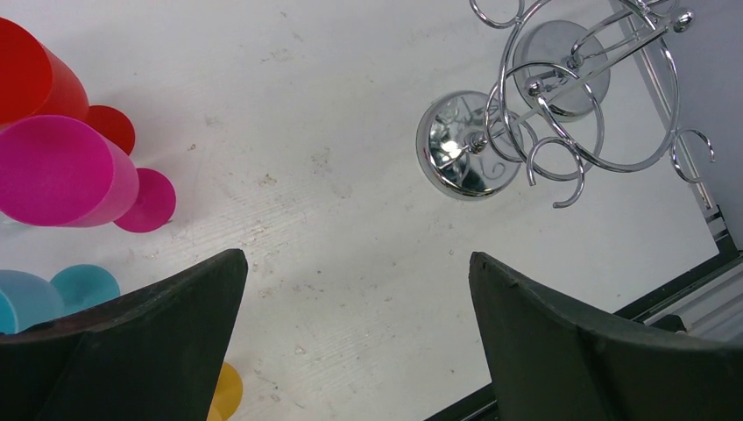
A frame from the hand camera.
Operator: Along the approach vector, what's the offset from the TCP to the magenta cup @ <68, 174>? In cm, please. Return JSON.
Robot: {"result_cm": 11.6}
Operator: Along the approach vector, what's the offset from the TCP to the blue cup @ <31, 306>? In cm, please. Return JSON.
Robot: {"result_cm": 3.9}
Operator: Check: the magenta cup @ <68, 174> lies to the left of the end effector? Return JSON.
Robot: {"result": true}
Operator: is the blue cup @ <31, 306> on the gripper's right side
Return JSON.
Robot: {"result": false}
